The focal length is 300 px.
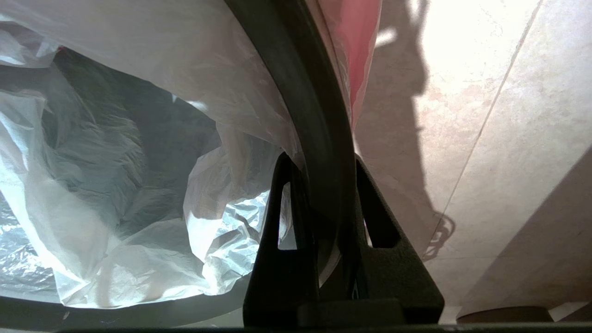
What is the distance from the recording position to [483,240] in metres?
0.66

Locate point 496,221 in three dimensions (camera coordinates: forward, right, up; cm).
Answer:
(58.9, 39.7, -10.7)

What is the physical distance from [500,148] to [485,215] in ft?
0.68

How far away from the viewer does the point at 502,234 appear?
632mm

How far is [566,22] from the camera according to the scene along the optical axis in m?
0.28

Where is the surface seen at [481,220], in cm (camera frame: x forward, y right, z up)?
(58.7, 36.6, -10.5)

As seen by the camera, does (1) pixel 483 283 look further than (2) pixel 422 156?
Yes

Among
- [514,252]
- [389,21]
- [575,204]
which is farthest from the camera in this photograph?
[514,252]

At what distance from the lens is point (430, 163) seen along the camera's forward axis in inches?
17.85

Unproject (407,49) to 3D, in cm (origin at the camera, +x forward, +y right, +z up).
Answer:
(30.8, 11.5, 12.3)

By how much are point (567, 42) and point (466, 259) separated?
22.76 inches

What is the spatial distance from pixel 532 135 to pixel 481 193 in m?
0.14

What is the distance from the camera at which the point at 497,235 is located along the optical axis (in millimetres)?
634

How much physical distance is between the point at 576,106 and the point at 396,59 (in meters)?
0.24

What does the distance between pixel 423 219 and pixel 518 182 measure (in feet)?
0.57

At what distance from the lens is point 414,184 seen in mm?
496

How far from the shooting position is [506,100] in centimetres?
35.6

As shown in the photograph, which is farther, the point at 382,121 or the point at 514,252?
the point at 514,252

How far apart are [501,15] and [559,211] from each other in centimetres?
46.3

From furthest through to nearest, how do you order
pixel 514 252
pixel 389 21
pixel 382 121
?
pixel 514 252
pixel 382 121
pixel 389 21

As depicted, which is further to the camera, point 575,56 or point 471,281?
point 471,281

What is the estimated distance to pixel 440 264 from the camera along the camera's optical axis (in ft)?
2.46

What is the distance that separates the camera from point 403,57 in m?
0.32
